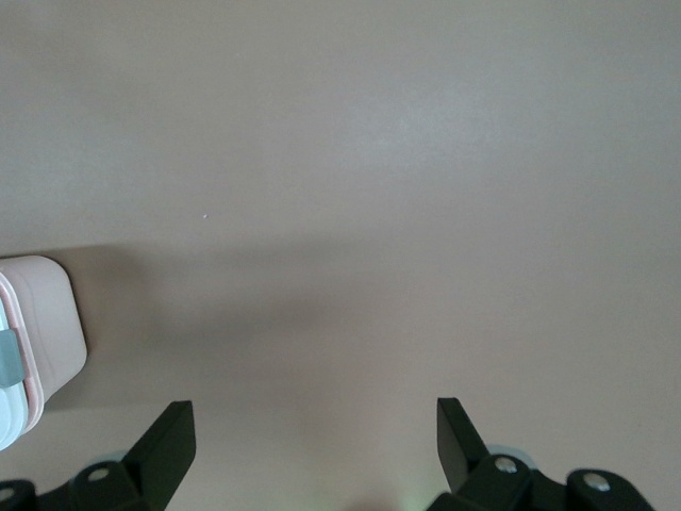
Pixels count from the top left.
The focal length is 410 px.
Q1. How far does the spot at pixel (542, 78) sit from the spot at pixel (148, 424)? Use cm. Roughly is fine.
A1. ~79cm.

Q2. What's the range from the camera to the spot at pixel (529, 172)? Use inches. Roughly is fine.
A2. ~22in.

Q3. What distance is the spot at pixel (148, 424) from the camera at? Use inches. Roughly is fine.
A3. ~26in.

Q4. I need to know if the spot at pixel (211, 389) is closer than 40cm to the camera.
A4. No.

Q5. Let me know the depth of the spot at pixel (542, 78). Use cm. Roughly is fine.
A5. ~55cm.

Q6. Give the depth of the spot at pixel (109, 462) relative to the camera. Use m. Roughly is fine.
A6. ~0.11m.

